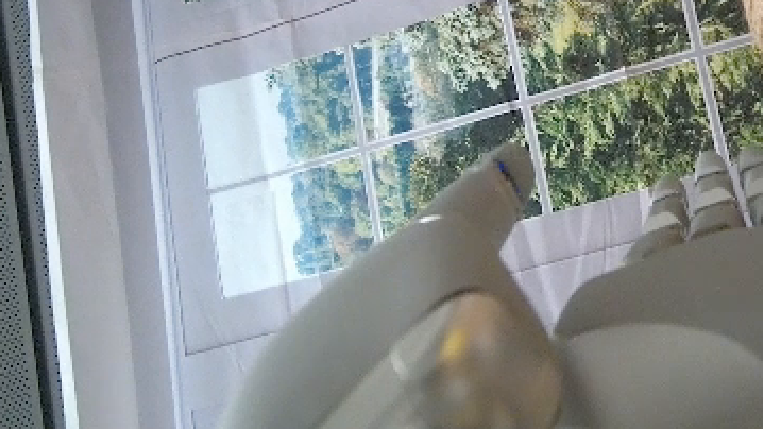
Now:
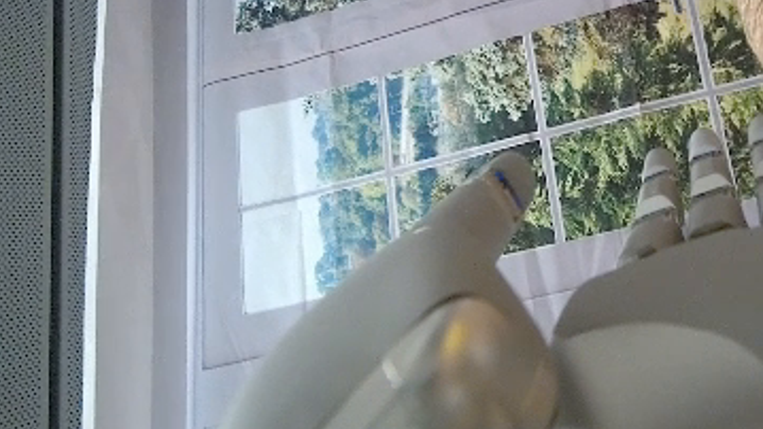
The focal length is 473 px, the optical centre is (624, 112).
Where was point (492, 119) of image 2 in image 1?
[469, 89]
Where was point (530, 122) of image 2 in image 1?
[510, 90]
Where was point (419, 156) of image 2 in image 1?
[394, 129]
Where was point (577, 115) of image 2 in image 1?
[559, 81]
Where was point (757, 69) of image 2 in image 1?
[748, 26]
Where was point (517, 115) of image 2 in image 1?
[496, 84]
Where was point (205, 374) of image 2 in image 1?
[188, 360]
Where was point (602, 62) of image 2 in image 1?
[584, 24]
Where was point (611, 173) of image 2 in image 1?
[597, 141]
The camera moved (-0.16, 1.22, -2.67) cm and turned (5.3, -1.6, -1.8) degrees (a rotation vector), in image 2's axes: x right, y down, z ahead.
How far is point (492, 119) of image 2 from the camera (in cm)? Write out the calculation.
In image 1: (469, 89)
Lens distortion: small
Without the rotation = (469, 89) rotated by (-5.3, 1.6, 1.8) degrees = (484, 128)
Parallax in y = 128 - 119 = 9 px, too small to triangulate
Depth by eye ≈ 56.8 cm
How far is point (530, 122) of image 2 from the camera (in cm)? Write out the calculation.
In image 1: (510, 90)
Lens distortion: small
Without the rotation = (510, 90) rotated by (-5.3, 1.6, 1.8) degrees = (524, 130)
Parallax in y = 130 - 122 = 8 px, too small to triangulate
Depth by eye ≈ 56.0 cm
